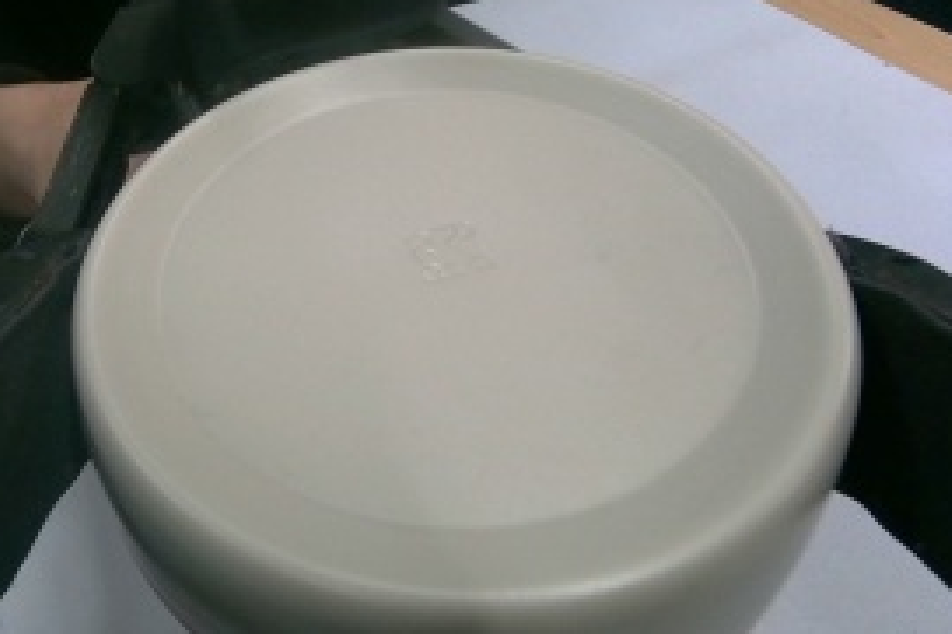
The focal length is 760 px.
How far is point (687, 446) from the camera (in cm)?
6.5
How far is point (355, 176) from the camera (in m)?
0.088
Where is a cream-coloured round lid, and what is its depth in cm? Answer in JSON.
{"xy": [467, 327], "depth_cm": 7.5}
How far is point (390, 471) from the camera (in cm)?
6.4
